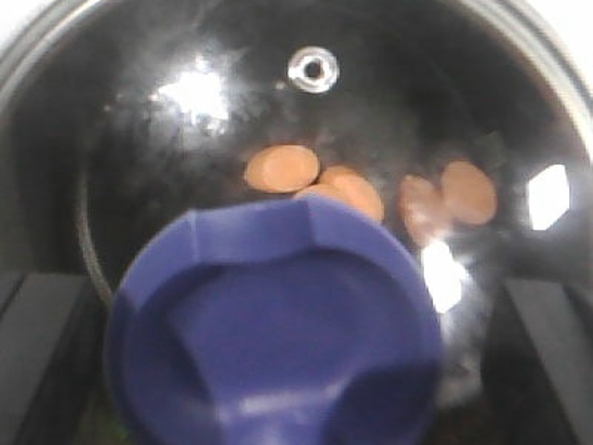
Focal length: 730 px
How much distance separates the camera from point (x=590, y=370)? Around 9 centimetres
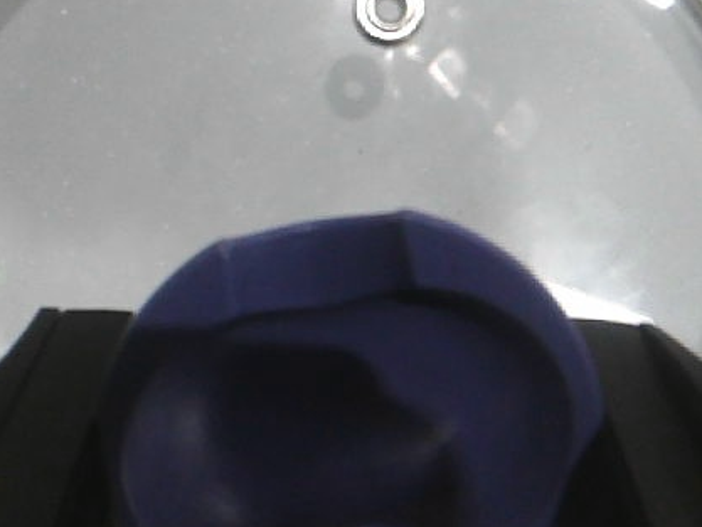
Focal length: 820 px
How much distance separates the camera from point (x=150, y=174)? Around 15 centimetres
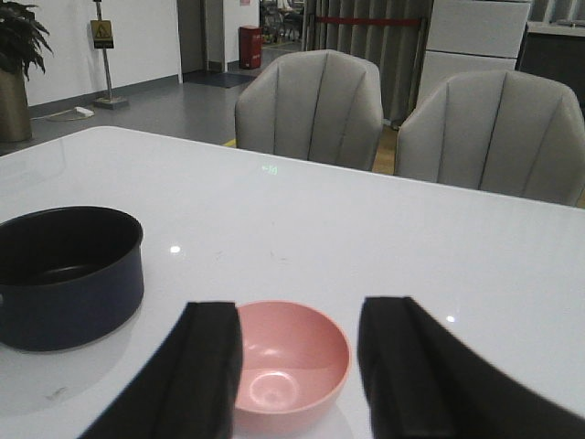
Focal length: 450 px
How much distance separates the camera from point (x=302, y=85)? Around 145 centimetres
